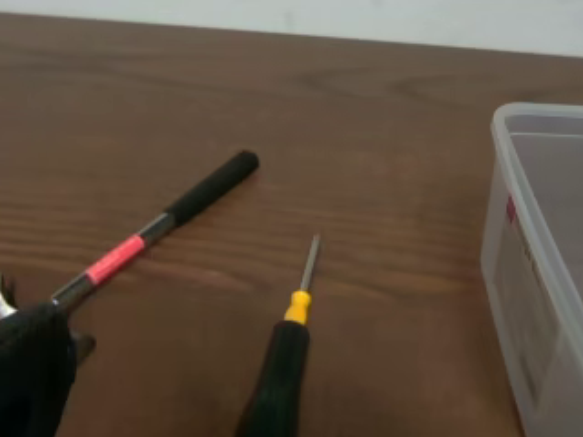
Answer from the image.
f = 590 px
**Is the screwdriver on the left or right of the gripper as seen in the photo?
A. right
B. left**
B

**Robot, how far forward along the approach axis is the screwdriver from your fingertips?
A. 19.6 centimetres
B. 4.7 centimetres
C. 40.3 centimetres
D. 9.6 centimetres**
D

